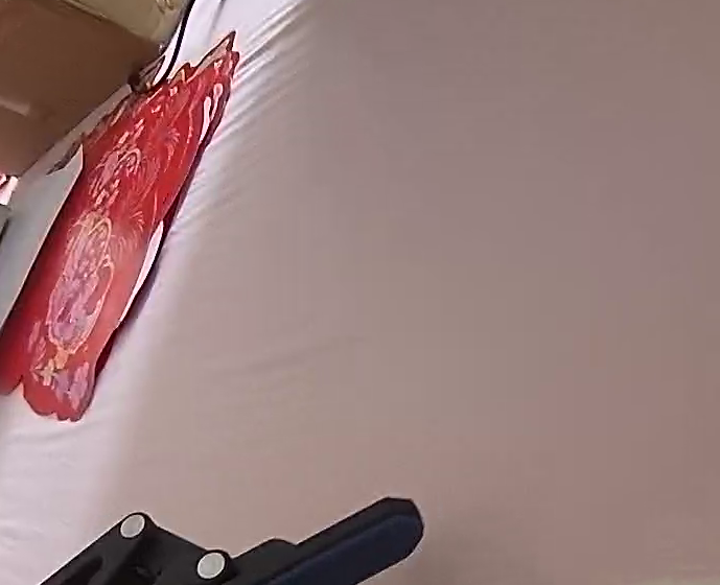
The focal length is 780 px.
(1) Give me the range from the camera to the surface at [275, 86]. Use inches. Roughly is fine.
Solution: Around 16 in.
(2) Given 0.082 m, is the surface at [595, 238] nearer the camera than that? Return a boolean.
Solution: False
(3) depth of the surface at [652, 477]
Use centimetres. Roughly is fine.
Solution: Maybe 15 cm.
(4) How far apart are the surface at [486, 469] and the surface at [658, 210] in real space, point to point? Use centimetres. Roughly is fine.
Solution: approx 8 cm
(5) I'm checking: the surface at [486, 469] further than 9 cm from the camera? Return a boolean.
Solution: True
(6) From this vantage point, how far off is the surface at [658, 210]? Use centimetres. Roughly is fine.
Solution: Close to 19 cm.
